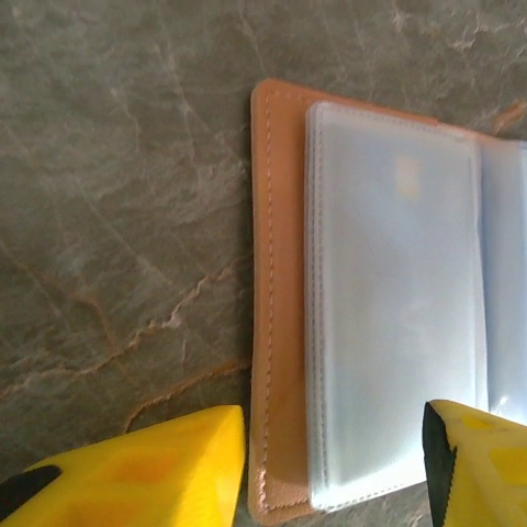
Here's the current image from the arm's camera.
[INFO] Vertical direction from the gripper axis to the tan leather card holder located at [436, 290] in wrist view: Up
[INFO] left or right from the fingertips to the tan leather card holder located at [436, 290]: Right
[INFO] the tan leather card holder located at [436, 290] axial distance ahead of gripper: 1.4 inches
